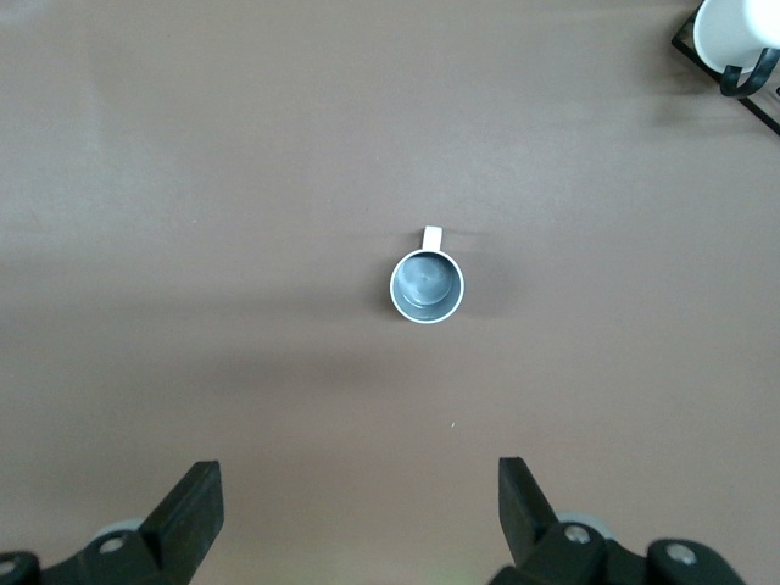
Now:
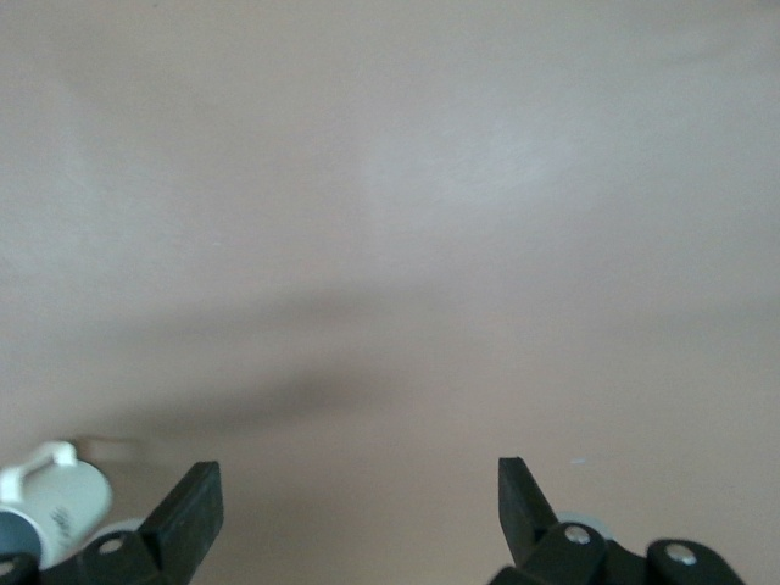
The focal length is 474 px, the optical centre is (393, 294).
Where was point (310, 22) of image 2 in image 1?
[281, 62]
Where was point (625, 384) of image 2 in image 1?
[494, 367]
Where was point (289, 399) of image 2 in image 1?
[236, 346]
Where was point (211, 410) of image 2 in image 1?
[175, 347]
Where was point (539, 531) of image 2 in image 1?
on the gripper
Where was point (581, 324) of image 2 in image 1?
[464, 317]
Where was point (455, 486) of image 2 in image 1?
[355, 431]
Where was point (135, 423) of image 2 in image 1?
[117, 350]
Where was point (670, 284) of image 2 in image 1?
[535, 294]
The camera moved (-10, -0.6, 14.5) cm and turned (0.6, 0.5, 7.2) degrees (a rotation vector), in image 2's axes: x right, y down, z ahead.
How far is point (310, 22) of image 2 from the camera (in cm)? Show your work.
In image 1: (281, 62)
Lens distortion: small
Without the rotation = (281, 62) rotated by (-0.6, -0.5, -7.2) degrees = (249, 84)
Shift in y = 84 - 22 = 62 px
Pixels from centre = 84 - 294 = -210 px
Depth = (focal length · move down - pixels from centre · move ahead) / shift = (474 · (-0.6) - (-210) · 14.5) / 62 = (-284.4 - (-3045)) / 62 = 2760.6 / 62 = 44.5 cm
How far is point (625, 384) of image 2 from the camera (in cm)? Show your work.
In image 1: (494, 367)
Lens distortion: small
Without the rotation = (494, 367) rotated by (-0.6, -0.5, -7.2) degrees = (498, 359)
Shift in x = 498 - 625 = -127 px
Pixels from centre = 498 - 393 = 105 px
Depth = (focal length · move right - pixels from centre · move ahead) / shift = (474 · (-10) - 105 · 14.5) / (-127) = (-4740 - 1522.5) / (-127) = -6262.5 / (-127) = 49.3 cm
